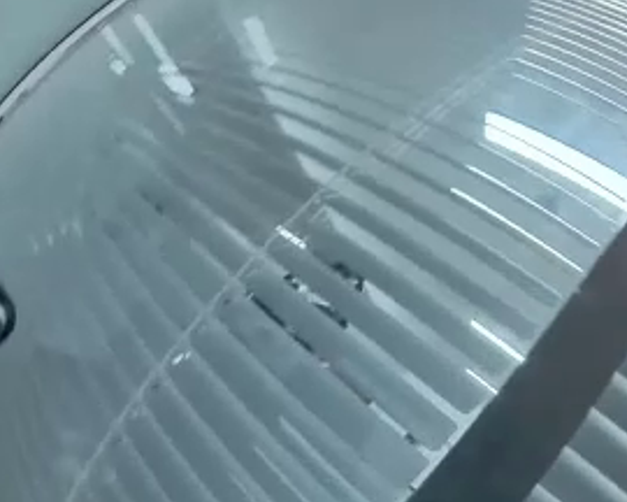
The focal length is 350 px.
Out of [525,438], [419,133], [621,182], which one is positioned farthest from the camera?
[419,133]

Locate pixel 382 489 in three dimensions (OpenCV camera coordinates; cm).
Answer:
(2.3, 9.2, 11.4)

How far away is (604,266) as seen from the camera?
11.7 cm

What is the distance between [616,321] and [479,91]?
0.603ft

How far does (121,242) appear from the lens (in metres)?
0.274

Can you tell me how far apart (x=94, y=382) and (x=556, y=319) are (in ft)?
0.867

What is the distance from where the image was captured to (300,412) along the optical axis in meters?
0.148

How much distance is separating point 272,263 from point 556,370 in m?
0.152

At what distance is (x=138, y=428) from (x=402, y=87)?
0.276 metres

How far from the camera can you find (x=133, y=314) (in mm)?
227

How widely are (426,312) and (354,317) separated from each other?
0.112ft

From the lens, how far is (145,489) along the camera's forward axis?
0.515ft

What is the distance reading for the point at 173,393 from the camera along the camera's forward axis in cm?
18.2

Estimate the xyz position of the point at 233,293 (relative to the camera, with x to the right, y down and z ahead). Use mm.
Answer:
(-45, 23, 202)

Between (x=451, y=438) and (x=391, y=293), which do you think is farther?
(x=391, y=293)

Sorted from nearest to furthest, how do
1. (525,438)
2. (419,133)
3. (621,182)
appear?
1. (525,438)
2. (621,182)
3. (419,133)

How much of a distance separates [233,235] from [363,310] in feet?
0.336

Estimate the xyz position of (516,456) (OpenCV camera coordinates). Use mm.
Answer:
(68, 69, 92)

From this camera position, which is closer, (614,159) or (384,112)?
(614,159)

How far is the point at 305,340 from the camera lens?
0.167 metres

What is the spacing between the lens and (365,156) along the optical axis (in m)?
0.223

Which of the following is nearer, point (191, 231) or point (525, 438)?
point (525, 438)

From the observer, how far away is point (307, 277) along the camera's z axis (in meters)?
0.187
